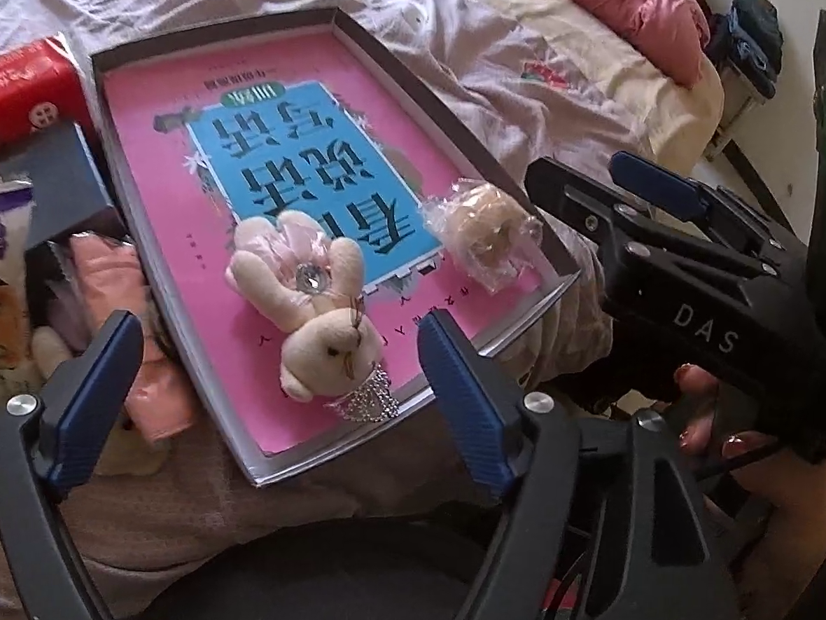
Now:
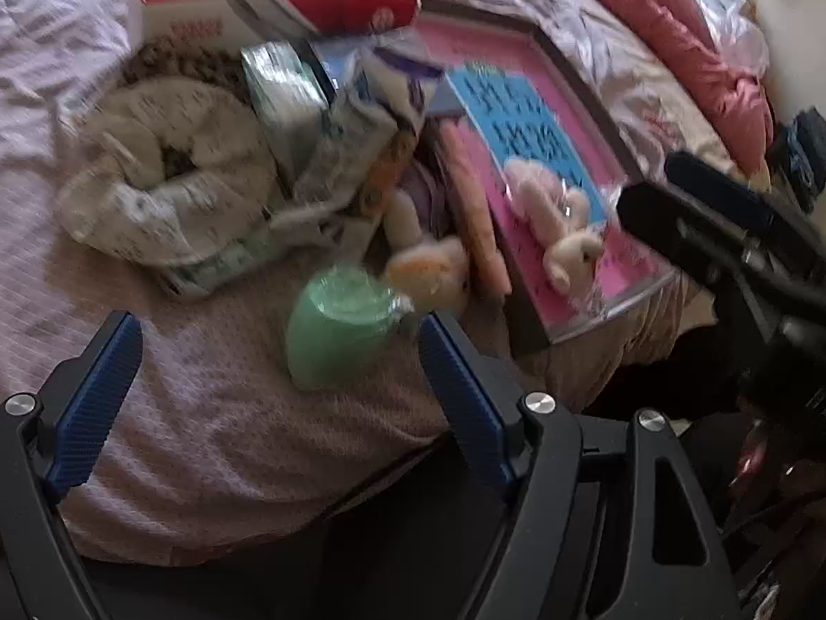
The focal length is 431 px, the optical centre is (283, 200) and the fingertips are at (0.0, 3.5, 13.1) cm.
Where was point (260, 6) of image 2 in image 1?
out of view
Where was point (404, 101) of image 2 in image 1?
out of view
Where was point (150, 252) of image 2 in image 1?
out of view
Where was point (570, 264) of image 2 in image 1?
[305, 367]
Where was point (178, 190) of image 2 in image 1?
out of view
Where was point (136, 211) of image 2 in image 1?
out of view
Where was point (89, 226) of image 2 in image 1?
out of view
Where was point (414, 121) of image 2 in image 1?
out of view
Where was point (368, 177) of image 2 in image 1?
out of view
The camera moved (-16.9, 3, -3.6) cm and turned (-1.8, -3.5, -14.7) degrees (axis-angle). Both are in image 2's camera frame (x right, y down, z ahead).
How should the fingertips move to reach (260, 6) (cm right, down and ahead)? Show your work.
In image 1: out of view, so can't triangulate
Estimated depth ≈ 22.0 cm
Right of the camera ≈ -1.3 cm
Down from the camera ≈ -10.7 cm
Offset = (right, down, depth) - fingertips = (-1.3, -10.7, 22.0) - (0.0, 3.5, 13.1) = (-1.3, -14.2, 8.9) cm
Would closing now pinch that exact spot? no
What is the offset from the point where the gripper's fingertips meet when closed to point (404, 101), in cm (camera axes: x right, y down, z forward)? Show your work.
In image 1: out of view, so can't triangulate
Estimated depth ≈ 18.3 cm
Right of the camera ≈ 5.4 cm
Down from the camera ≈ -4.4 cm
Offset = (right, down, depth) - fingertips = (5.4, -4.4, 18.3) - (0.0, 3.5, 13.1) = (5.4, -7.9, 5.2) cm
Would closing now pinch that exact spot? no
